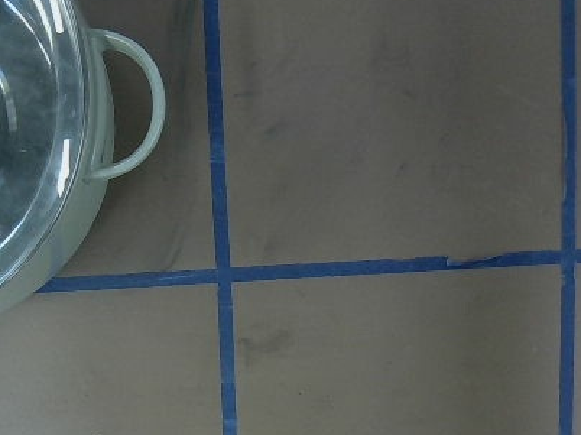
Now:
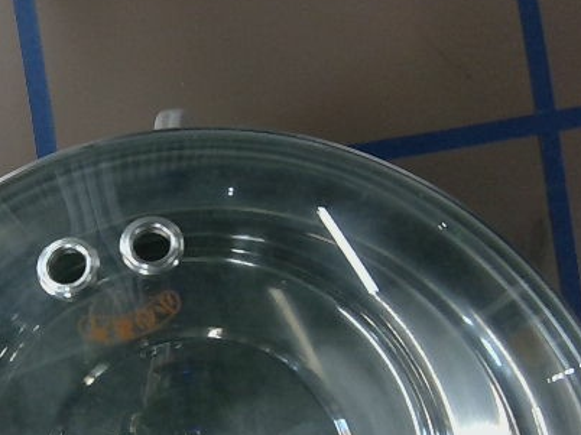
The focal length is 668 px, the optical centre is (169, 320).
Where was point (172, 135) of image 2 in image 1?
out of view
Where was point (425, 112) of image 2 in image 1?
out of view
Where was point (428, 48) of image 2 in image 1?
out of view
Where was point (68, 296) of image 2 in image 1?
out of view
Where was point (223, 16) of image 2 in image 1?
out of view
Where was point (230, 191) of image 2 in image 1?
out of view
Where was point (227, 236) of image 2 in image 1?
out of view
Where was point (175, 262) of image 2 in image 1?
out of view
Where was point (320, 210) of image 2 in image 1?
out of view
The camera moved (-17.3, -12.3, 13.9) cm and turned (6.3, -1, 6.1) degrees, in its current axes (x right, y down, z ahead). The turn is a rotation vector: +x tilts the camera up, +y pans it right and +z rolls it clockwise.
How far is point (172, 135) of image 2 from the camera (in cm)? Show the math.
In image 1: out of view, so can't triangulate
Depth ≈ 18.8 cm
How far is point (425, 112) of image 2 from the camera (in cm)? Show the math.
In image 1: out of view, so can't triangulate
Depth ≈ 31.3 cm
